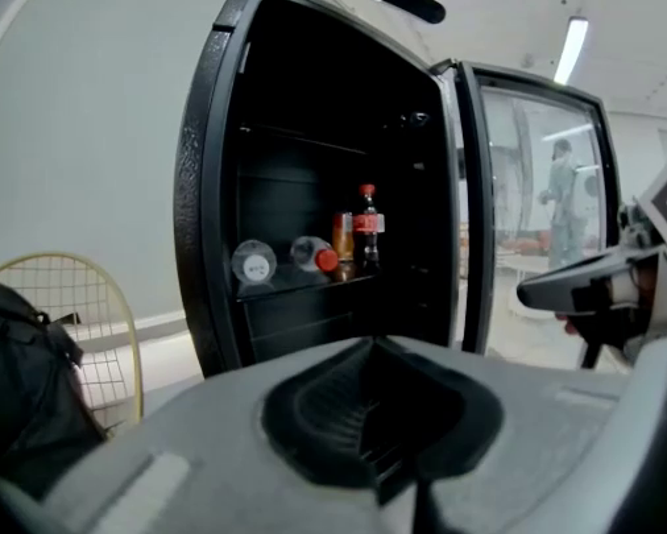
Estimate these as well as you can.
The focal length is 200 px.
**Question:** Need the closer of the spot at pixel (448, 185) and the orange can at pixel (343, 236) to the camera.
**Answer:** The spot at pixel (448, 185)

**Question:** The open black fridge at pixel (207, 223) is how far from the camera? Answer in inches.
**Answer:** 5.7 in

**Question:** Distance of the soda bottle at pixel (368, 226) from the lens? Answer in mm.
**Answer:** 358 mm

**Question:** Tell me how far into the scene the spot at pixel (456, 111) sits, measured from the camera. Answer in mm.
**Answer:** 256 mm

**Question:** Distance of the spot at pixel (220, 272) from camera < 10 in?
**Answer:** Yes

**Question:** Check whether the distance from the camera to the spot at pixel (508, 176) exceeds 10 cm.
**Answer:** Yes

